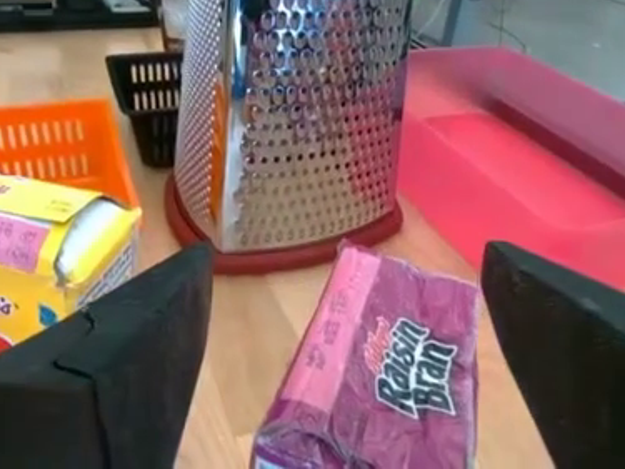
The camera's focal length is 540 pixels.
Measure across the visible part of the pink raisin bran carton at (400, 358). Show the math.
Real size ≈ 4.1 cm
Edge pixels: (295, 357), (475, 359)
Apparent size = √((475 - 295)² + (359 - 357)²) = 180 px
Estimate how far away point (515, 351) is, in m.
0.093
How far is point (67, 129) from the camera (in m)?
0.361
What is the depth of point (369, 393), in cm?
11.1
